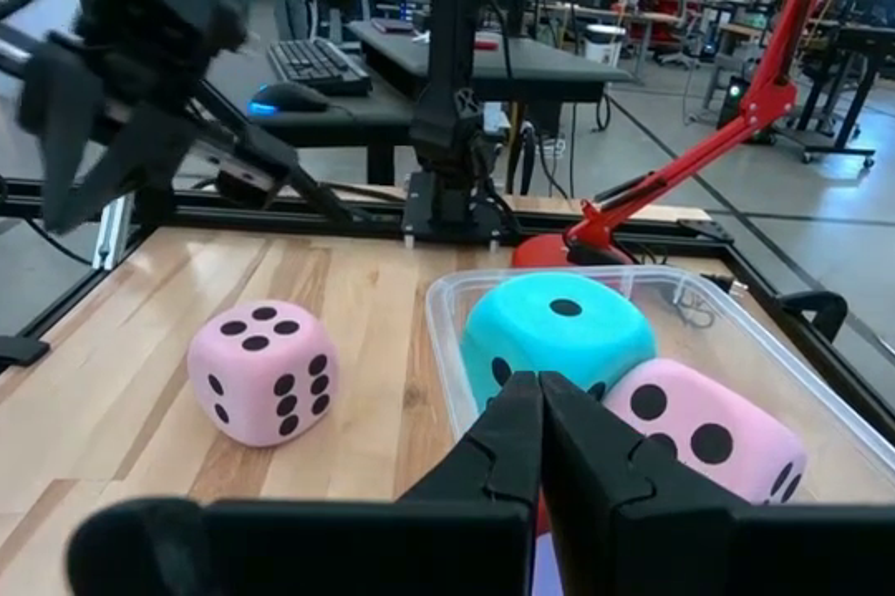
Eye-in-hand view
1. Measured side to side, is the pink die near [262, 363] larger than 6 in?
No
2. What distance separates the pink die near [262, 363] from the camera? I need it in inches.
13.9
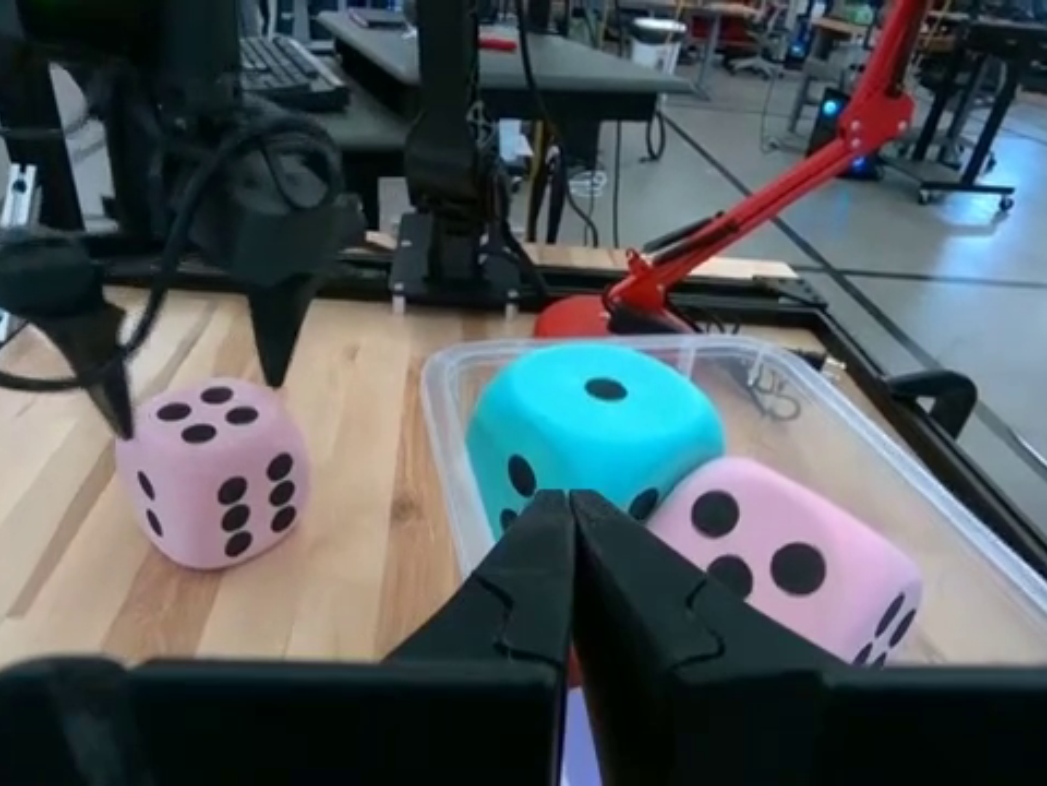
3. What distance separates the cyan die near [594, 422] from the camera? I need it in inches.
10.3
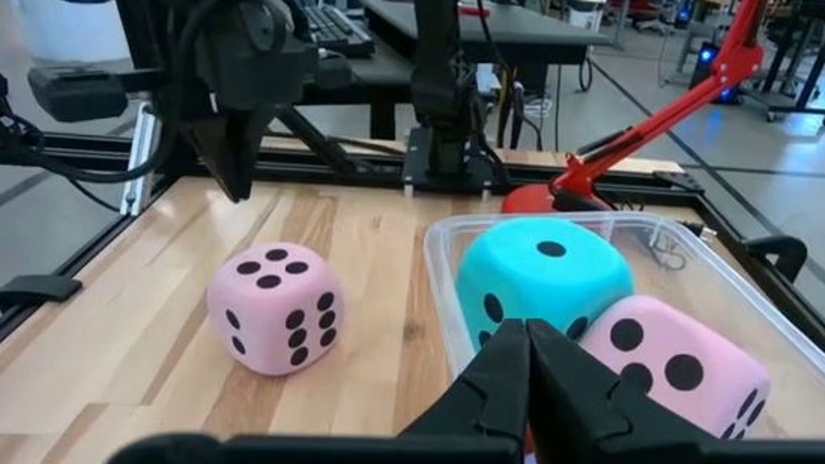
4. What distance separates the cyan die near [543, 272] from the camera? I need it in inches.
10.3
